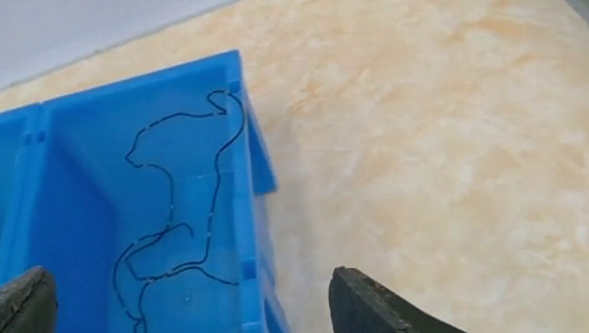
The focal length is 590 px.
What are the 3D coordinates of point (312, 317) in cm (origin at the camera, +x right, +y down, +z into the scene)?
(1.1, 10.2, 39.5)

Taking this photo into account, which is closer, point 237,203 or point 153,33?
point 237,203

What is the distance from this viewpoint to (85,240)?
412 mm

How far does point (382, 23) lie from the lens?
0.560m

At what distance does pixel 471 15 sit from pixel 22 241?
0.418 m

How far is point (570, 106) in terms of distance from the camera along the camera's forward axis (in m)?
0.462

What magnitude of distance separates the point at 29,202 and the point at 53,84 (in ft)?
0.972

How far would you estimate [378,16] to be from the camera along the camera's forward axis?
1.859ft

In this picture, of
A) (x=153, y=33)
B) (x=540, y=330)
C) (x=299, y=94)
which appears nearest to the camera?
(x=540, y=330)

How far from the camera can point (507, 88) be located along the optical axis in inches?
19.11

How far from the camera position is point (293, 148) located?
490mm

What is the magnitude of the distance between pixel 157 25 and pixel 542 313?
1.560 ft

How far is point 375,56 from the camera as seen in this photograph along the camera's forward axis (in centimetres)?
53.6

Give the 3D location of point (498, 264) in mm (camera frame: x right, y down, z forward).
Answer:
(130, 64, 396)

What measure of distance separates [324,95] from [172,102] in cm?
15.3

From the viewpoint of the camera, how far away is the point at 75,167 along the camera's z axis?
42.0 centimetres

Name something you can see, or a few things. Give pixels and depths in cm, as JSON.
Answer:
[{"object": "blue bin", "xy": [42, 153], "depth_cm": 38.1}]

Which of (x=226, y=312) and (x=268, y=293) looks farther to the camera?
(x=226, y=312)
